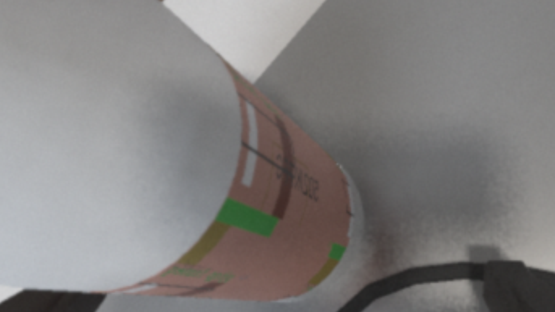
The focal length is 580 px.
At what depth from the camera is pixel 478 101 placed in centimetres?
20.2

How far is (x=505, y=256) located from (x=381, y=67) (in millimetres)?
83

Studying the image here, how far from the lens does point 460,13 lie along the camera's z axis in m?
0.212

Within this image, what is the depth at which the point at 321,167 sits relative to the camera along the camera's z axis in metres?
0.163

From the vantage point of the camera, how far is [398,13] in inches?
8.72

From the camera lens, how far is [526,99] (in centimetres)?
19.5

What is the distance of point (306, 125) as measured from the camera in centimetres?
22.4

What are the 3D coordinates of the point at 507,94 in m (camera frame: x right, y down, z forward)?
(0.082, -0.022, 0.198)

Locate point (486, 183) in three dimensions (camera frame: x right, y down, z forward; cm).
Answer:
(7.2, 0.9, 19.4)

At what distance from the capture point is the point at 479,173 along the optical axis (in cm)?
19.5

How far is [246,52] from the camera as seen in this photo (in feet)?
0.795

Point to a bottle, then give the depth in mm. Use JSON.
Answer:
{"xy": [62, 126], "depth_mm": 81}
